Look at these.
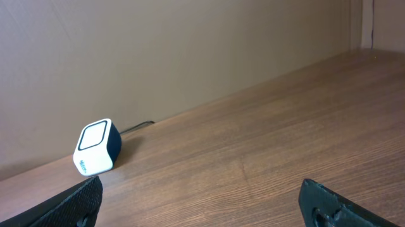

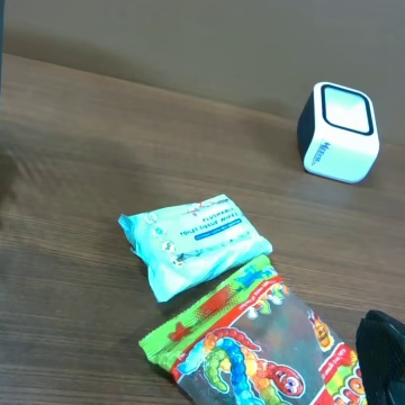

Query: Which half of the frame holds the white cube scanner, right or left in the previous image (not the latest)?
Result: left
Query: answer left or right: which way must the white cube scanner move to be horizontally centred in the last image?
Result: left
